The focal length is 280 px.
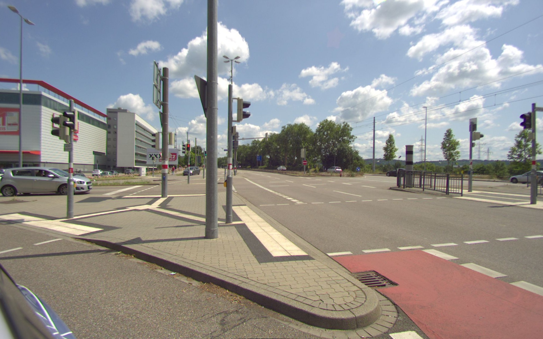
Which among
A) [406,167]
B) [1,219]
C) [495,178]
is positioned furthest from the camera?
[495,178]

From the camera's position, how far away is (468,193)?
529 inches

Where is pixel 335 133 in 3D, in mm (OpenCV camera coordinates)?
(18361, -9227, 75750)

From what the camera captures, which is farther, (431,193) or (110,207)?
(431,193)

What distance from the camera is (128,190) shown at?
740 inches

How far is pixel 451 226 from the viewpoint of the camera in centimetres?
669

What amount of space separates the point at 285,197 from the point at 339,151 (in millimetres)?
62034

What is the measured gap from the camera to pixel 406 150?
16721 millimetres

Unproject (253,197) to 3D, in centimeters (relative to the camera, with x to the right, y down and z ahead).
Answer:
(-66, 136, 1349)

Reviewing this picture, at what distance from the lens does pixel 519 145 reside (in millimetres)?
37175

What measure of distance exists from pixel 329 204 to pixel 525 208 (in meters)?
6.22

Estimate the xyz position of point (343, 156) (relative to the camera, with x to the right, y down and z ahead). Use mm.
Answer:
(19830, -3032, 73610)

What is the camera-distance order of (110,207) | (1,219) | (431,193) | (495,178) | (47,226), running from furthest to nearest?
1. (495,178)
2. (431,193)
3. (110,207)
4. (1,219)
5. (47,226)

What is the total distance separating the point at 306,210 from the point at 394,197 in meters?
5.38

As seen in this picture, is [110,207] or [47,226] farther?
[110,207]

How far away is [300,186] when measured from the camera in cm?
2067

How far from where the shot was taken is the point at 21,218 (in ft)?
29.3

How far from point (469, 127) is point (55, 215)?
18421mm

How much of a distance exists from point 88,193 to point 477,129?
2129cm

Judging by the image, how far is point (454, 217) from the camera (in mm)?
7749

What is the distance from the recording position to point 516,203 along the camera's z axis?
10200mm

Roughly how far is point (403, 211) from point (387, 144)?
5472 centimetres

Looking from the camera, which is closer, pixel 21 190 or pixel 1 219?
pixel 1 219
